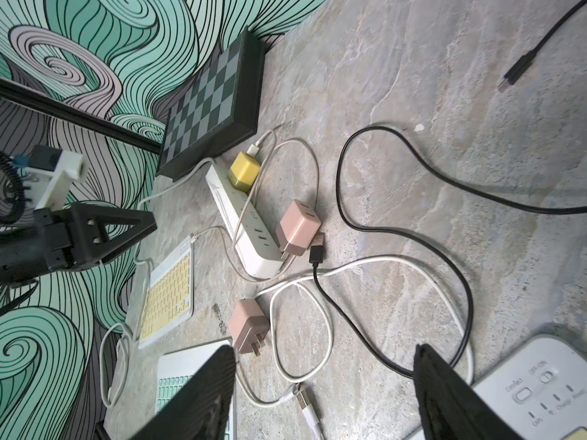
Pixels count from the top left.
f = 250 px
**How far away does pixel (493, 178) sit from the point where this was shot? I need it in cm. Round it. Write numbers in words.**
sixteen centimetres

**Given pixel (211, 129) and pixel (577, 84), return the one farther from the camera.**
pixel (211, 129)

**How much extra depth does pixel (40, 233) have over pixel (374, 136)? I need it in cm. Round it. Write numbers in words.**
six centimetres

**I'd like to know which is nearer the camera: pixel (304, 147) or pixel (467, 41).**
pixel (467, 41)

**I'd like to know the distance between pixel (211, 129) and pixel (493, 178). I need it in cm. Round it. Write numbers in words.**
forty-three centimetres

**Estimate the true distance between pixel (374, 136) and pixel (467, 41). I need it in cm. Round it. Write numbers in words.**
ten centimetres

